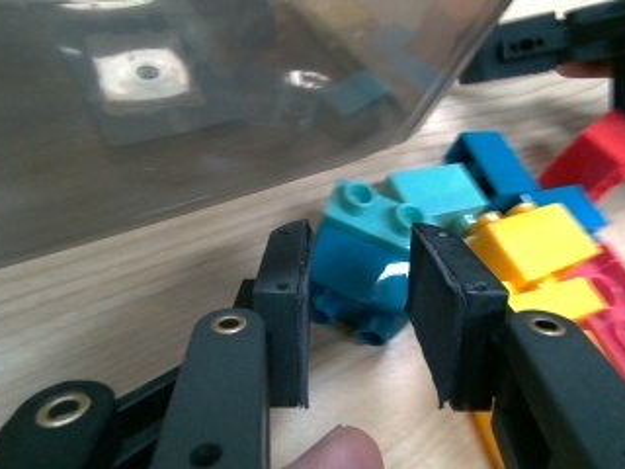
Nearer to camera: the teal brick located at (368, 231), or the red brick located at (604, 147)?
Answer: The teal brick.
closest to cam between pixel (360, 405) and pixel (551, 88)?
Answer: Pixel (360, 405).
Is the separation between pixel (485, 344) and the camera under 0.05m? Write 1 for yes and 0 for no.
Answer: 0
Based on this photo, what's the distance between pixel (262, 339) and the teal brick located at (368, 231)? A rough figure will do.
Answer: 0.06m.
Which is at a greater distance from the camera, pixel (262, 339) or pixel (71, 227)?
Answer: Pixel (71, 227).
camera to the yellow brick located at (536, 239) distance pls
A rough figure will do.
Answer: 0.12m.
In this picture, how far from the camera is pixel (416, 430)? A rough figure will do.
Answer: 0.11m.
